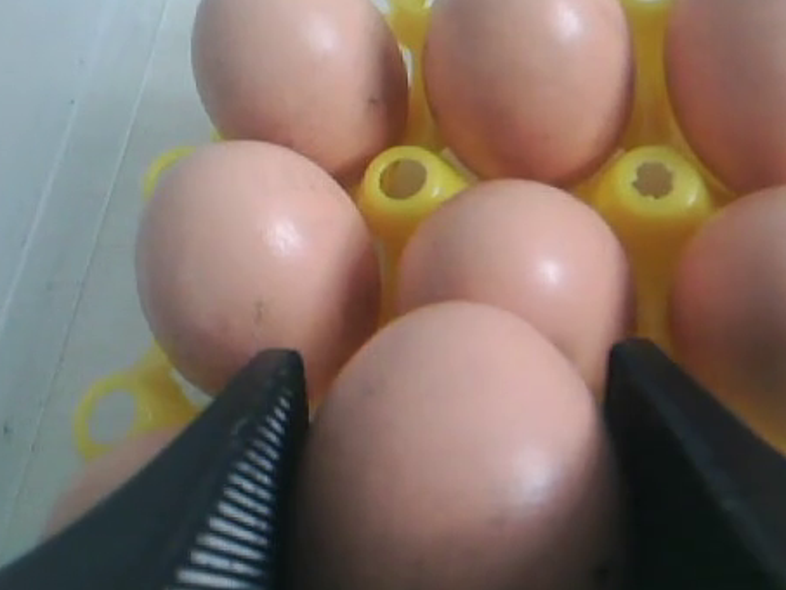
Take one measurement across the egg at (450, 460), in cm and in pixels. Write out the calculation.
Actual span ≈ 3.5 cm
Edges: (306, 460), (613, 460)
Span in the image = 613 − 306 = 307 px
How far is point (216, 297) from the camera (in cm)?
13.9
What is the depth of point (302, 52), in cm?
16.2
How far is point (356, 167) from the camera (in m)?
0.174
